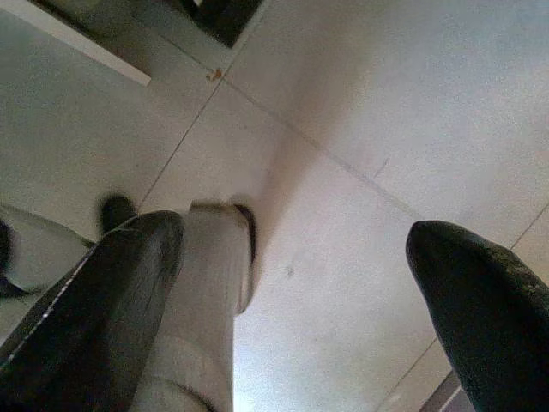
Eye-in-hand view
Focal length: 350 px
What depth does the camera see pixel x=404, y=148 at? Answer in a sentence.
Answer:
In this image, the depth of pixel x=404, y=148 is roughly 58.3 cm.
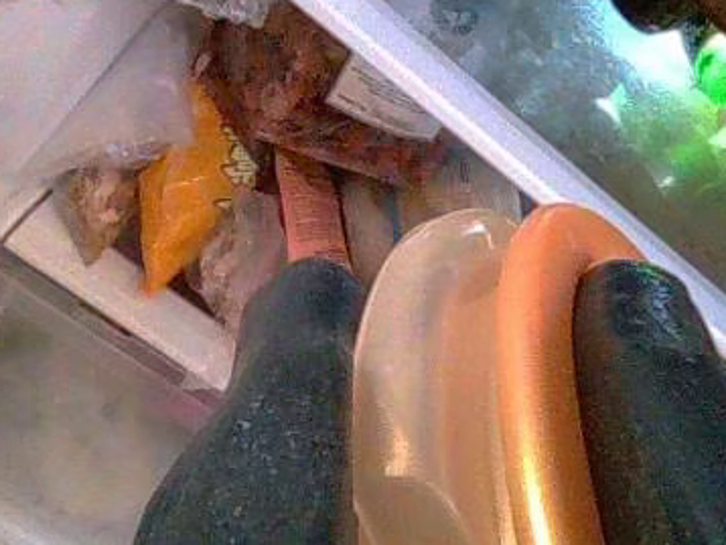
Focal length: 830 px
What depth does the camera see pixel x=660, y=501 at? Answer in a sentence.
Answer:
In this image, the depth of pixel x=660, y=501 is roughly 6.1 cm.
